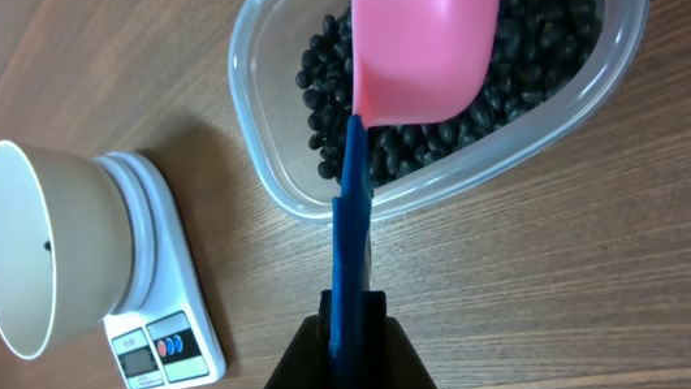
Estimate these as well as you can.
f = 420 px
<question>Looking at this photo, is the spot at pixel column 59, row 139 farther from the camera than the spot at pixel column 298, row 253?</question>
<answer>yes</answer>
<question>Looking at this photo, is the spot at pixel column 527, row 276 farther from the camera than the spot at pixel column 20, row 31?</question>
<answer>no</answer>
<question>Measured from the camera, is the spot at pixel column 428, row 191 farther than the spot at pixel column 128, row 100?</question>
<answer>no</answer>
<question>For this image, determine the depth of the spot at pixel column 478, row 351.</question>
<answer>21.9 centimeters</answer>
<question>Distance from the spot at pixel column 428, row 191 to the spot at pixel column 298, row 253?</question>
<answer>15.5 centimeters</answer>
